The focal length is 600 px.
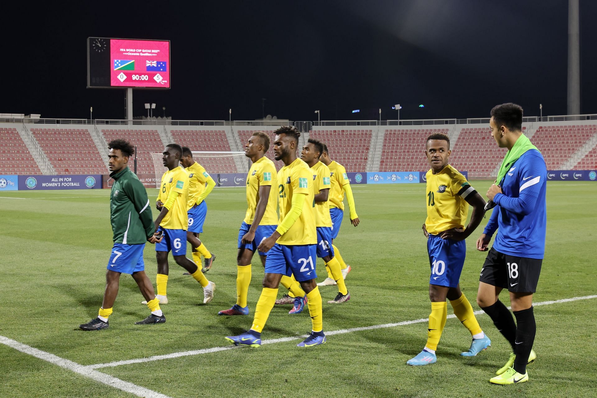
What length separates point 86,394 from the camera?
14.8 ft

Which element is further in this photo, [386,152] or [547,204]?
[386,152]

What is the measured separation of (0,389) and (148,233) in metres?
2.46

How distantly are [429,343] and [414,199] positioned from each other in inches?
1022

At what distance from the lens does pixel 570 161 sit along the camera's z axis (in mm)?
60188

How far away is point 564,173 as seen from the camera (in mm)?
57125

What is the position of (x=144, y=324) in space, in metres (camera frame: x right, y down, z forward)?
(-1.74, 1.41, 6.74)

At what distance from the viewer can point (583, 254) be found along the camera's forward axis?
39.1 ft

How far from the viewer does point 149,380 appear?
15.8 ft

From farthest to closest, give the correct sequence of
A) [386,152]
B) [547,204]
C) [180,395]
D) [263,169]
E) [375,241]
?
[386,152]
[547,204]
[375,241]
[263,169]
[180,395]

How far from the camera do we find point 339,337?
620 cm

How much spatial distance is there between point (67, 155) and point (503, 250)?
56.0 m

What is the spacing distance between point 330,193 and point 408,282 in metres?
1.86

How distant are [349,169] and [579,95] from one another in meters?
25.5

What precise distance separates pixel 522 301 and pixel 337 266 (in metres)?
3.46

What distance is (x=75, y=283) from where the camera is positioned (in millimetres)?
9258

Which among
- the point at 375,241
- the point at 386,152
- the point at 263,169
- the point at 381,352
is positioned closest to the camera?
the point at 381,352

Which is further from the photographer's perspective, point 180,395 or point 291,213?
point 291,213

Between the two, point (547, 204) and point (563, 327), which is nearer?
point (563, 327)

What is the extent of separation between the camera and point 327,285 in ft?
30.2

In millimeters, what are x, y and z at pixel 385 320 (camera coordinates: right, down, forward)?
(1005, 1399, 6879)

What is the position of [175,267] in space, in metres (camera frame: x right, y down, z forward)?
(-2.33, 1.29, 11.28)

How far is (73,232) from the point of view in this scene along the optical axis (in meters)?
16.6
